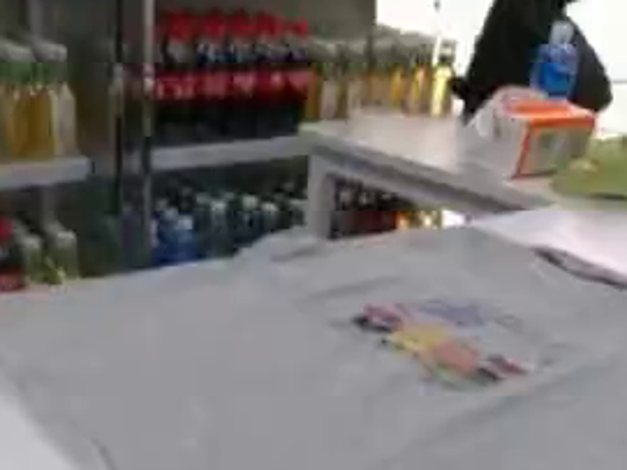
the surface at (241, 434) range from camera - 17.9 in
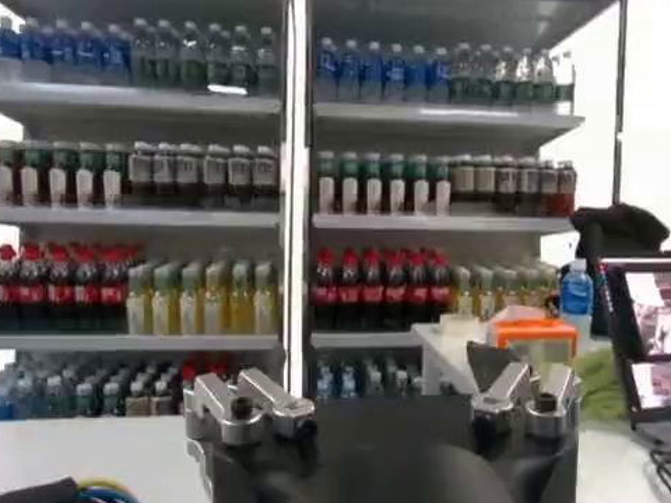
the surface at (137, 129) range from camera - 63.3 in
